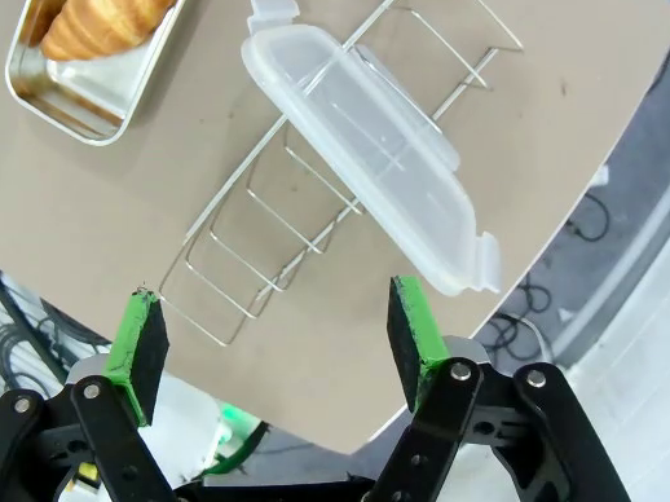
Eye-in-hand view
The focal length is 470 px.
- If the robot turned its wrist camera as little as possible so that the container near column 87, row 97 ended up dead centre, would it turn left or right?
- left
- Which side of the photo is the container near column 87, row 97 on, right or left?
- left
